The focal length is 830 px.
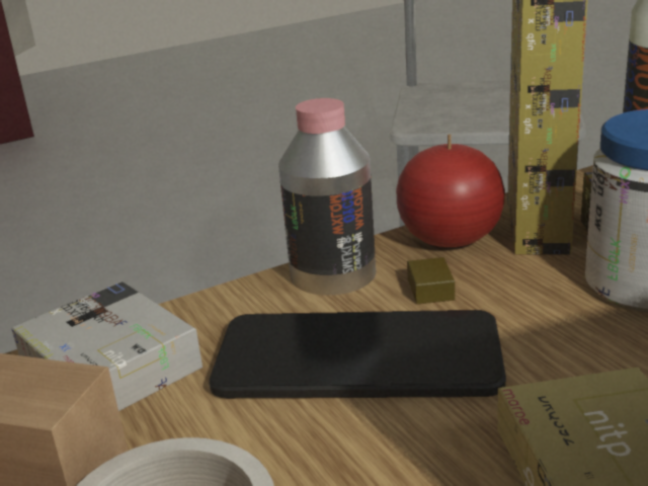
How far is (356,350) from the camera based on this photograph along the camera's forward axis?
472mm

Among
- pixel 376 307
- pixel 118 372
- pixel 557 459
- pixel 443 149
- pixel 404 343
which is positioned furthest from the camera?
pixel 443 149

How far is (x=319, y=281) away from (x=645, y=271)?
199 mm

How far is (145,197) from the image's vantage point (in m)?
2.89

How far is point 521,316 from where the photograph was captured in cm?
50.6

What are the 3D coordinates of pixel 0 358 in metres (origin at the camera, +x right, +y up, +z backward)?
(-0.157, -0.056, -0.405)

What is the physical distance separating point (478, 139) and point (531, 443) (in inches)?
61.71

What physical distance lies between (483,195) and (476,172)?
16 mm

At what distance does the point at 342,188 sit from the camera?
1.687 feet

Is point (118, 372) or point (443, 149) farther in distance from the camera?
point (443, 149)

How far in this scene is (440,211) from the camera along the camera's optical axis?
55.4 cm

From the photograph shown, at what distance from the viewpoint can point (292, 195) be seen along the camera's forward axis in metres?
0.52

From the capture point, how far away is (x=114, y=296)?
51.0 centimetres

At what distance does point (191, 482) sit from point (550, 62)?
0.33 meters

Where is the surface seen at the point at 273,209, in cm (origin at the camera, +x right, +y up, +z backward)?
(-16.3, 11.1, -271.9)

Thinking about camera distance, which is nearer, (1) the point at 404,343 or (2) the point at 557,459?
(2) the point at 557,459

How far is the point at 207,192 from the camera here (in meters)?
2.88

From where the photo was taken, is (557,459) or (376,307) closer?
(557,459)

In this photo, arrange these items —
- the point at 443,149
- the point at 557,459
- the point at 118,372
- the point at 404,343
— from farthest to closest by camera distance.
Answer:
the point at 443,149, the point at 404,343, the point at 118,372, the point at 557,459

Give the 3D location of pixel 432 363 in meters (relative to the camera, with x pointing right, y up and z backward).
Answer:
(0.059, -0.066, -0.455)

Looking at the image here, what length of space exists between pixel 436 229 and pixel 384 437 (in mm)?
187

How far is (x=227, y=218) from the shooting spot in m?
2.68

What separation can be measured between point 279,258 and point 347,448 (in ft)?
6.55
